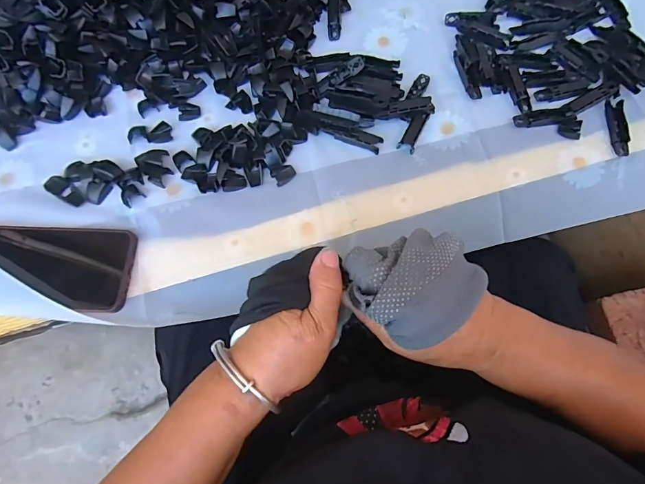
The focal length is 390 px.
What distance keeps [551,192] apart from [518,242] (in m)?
0.061

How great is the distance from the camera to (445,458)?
8.43 inches

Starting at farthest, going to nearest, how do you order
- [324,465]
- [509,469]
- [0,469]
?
[0,469] > [324,465] > [509,469]

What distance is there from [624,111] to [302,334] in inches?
16.31

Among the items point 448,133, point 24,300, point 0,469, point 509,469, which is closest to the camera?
point 509,469

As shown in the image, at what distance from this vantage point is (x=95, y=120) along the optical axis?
1.456 feet

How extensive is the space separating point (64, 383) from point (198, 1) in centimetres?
75.8

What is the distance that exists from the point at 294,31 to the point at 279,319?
0.340m

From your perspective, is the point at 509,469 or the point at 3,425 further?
the point at 3,425

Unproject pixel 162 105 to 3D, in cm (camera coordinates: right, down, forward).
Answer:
(-17.0, -14.8, 44.2)

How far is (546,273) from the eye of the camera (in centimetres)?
40.9

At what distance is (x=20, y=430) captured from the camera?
790mm

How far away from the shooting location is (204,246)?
0.386 meters

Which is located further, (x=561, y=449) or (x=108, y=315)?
(x=108, y=315)

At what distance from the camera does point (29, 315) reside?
0.371 metres

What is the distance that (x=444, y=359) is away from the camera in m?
0.263

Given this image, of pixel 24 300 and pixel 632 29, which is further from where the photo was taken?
pixel 632 29

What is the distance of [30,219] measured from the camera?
400mm

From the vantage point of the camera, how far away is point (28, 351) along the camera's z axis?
835 mm

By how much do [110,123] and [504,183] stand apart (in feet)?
1.377

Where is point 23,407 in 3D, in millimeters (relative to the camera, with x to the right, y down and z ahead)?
(-565, 317, 806)

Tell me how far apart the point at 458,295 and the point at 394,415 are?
0.343ft

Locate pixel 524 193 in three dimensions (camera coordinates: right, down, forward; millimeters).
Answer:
(210, -51, 388)
